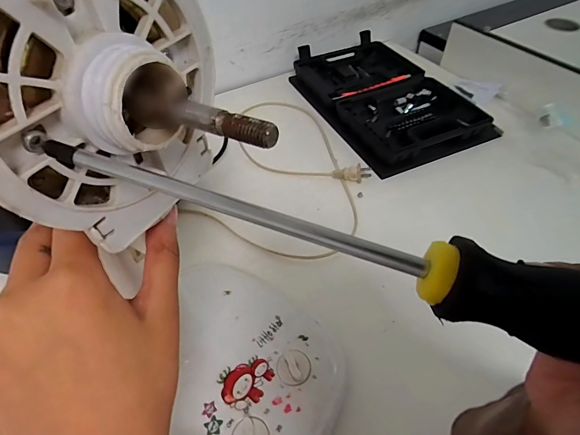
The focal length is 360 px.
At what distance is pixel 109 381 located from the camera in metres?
0.146

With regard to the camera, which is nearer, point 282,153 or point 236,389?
point 236,389

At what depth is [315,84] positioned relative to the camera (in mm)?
675

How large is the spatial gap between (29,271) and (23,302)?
18mm

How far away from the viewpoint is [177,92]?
0.419 feet

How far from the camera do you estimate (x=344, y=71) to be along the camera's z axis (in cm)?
73.4

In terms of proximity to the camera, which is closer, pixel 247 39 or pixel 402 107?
pixel 402 107

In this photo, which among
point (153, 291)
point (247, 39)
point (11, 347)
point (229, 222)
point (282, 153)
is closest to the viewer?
point (11, 347)

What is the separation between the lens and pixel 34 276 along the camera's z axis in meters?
0.150

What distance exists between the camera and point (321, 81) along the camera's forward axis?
0.688m

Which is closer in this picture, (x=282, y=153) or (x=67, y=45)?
(x=67, y=45)

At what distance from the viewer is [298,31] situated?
2.442ft

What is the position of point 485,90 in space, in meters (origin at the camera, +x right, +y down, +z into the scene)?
(0.391, -0.254, 0.724)

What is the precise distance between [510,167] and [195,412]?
59.9 cm

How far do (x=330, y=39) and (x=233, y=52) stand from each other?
9.17 inches

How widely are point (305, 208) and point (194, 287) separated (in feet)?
0.658

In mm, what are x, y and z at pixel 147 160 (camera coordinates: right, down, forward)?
(-64, -25, 162)

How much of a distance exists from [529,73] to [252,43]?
20.14 inches

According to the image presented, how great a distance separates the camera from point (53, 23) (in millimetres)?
108

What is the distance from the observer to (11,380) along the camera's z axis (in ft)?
0.458

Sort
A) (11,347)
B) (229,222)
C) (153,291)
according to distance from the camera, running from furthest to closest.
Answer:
(229,222) → (153,291) → (11,347)

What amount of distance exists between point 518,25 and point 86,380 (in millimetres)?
1100

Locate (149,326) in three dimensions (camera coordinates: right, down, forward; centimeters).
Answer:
(-6.3, 4.9, 16.3)
